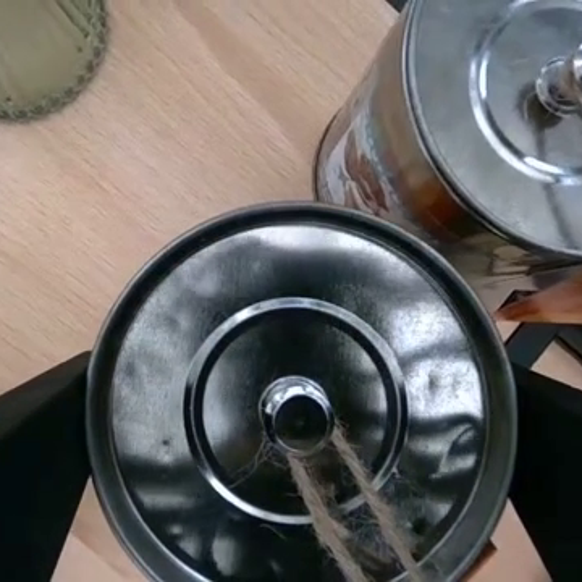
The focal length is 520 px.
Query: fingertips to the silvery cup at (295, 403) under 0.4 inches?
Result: No
